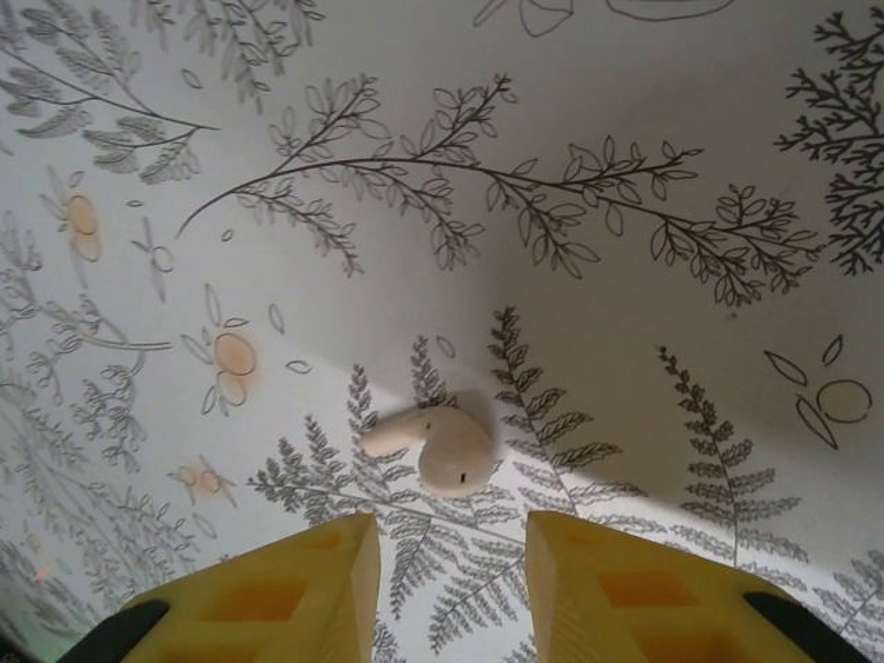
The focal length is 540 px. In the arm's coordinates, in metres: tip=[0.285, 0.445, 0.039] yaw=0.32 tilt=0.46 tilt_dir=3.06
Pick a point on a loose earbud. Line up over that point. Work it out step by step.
Loose earbud: at (439, 448)
Going straight down, the gripper lands at: (488, 485)
Gap right in the image ≈ -0.009 m
Gap up in the image ≈ 0.006 m
Image right, in the arm's axes = (cos(yaw), sin(yaw)) = (cos(0.32), sin(0.32)) = (0.949, 0.315)
Image up, in the arm's axes = (-sin(yaw), cos(yaw)) = (-0.315, 0.949)
Move = gap right × image right + gap up × image up = -0.009 × (0.949, 0.315) + 0.006 × (-0.315, 0.949) = (-0.010, 0.003) m
Goal = tip + move = (0.285, 0.445) + (-0.010, 0.003) = (0.275, 0.448) m
Distance to move = √((-0.010)² + 0.003²) = 0.010 m
Lined up to begin with (within 0.02 m)? 0.010 < 0.02, so yes
